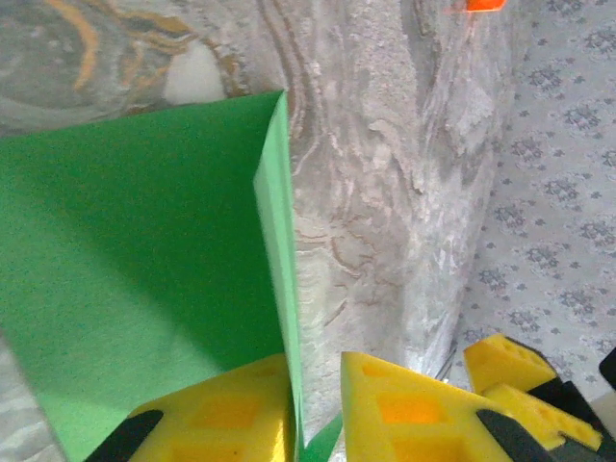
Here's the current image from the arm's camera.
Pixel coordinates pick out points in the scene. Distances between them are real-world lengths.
The direct distance between pixel 44,389 and pixel 405,337 works out to 0.322 meters.
The photo places pixel 281,107 at a depth of 0.130 meters.
Measured from the camera, the closer of pixel 243,394 and pixel 561,189 is pixel 243,394.
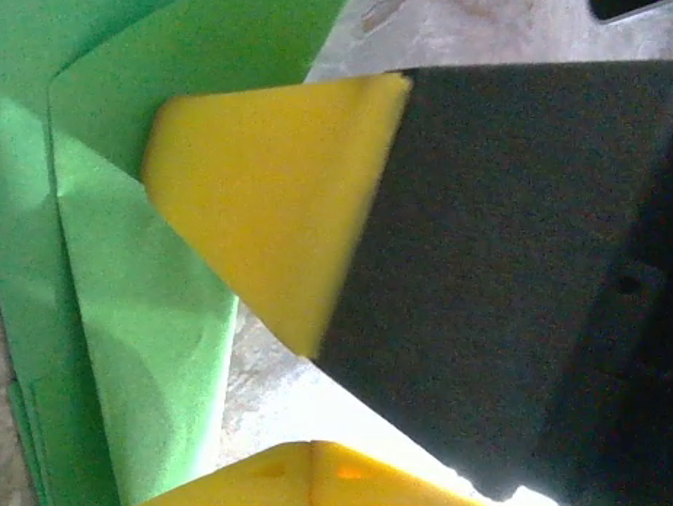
The direct distance between pixel 197,153 and pixel 541,395 works out to 0.054 meters.
The photo places pixel 86,339 at a depth of 0.086 meters.
Measured from the camera, the closer of pixel 541,395 and pixel 214,436 is pixel 541,395.
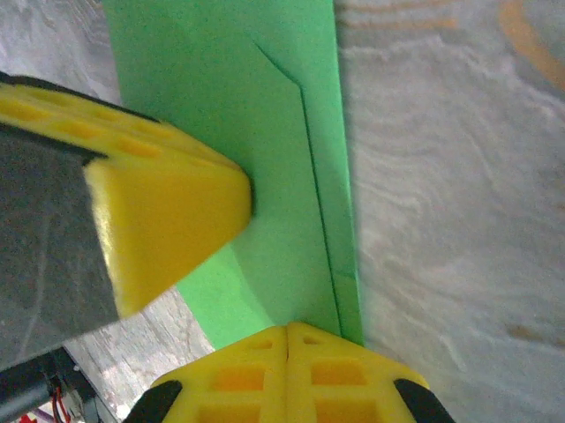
The direct distance between pixel 65,325 and pixel 309,333 works out to 0.054 meters.
The photo places pixel 357,252 at a depth of 0.075 meters.
Measured from the camera, the closer of pixel 65,325 and pixel 79,31 is pixel 65,325.
